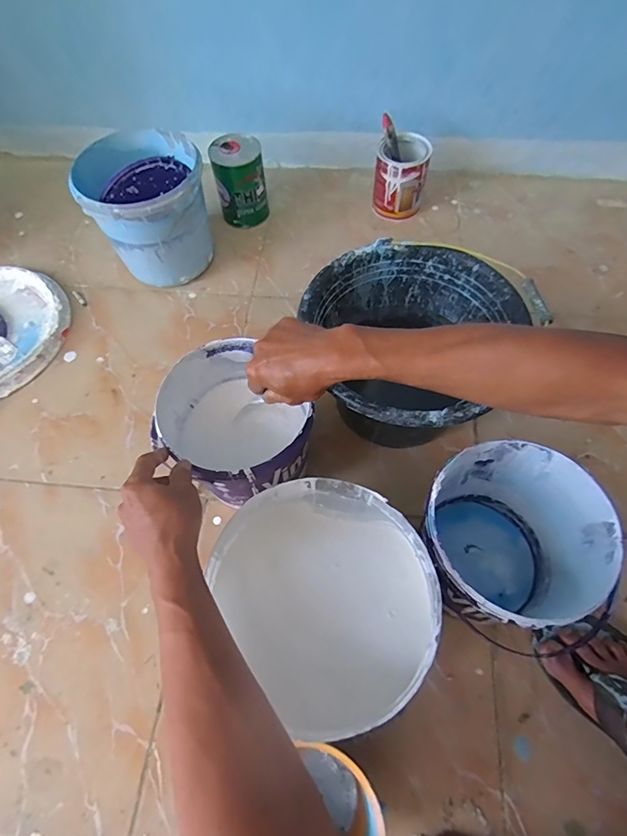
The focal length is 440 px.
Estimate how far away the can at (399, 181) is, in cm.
90.7
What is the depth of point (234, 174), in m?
0.851
